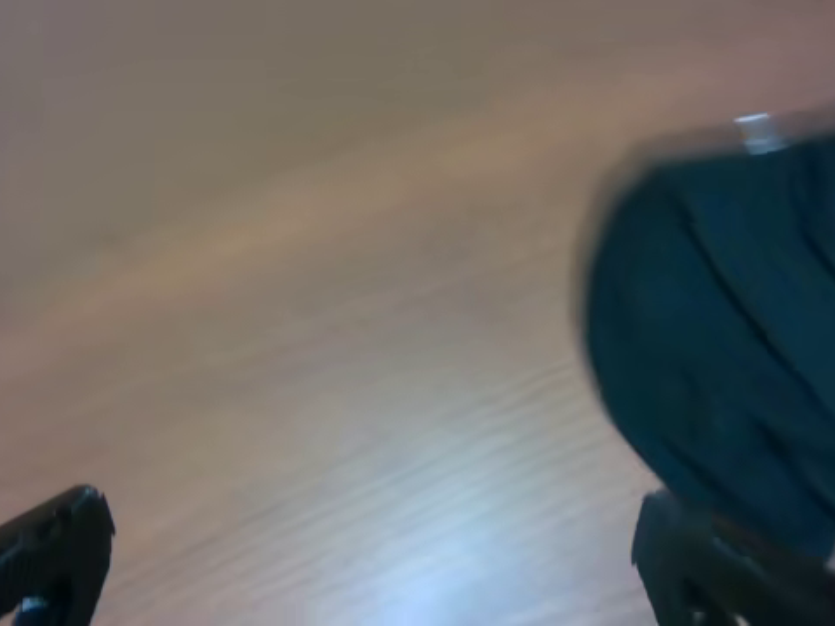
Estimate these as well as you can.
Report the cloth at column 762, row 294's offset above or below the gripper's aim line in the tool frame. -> Down 0.063 m.
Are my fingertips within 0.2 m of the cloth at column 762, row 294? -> No.
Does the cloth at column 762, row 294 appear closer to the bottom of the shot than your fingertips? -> No.
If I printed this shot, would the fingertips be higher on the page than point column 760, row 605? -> Yes.
